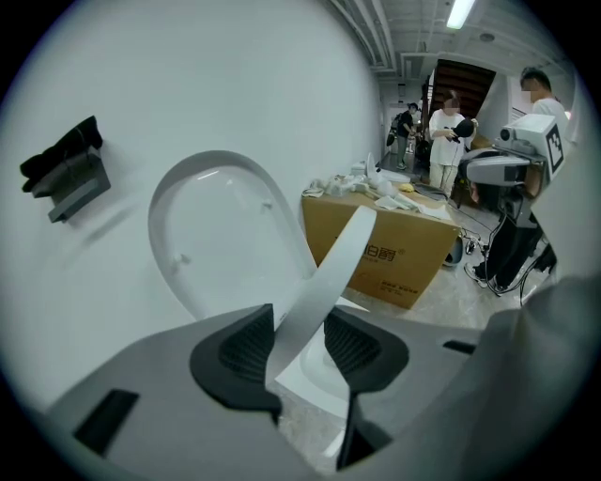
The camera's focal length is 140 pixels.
**Question:** At what distance from the camera does point [246, 116] appear?
**Answer:** approx. 41.4 centimeters

**Question:** As seen in the photo, which lies farther from the camera: point [341, 176] or point [311, 123]?
**Answer:** point [341, 176]

**Question:** What's the length of the vector from point [341, 176] to point [412, 267]?
**Answer:** approx. 83.3 centimeters

